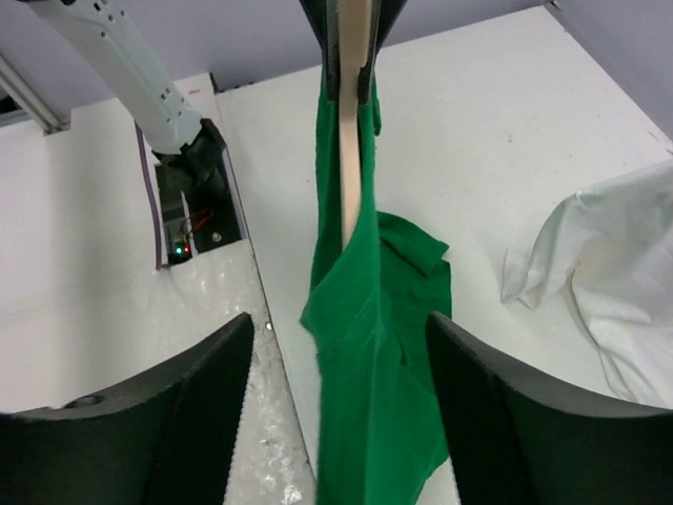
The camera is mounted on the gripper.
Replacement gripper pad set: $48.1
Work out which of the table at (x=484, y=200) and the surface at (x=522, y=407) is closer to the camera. surface at (x=522, y=407)
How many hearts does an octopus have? An octopus has three hearts.
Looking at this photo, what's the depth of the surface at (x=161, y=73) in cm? 46.4
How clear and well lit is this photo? It is brightly and evenly lit, though a little soft and grainy.
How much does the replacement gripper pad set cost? $48.1
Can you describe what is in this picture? A robot workspace seen from a wrist camera, with green fabric hanging over a pale surface, white cloth to the right and a white robot arm part to the left.
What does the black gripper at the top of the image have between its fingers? A flat, light wooden piece
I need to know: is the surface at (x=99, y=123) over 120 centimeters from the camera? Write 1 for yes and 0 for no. 0
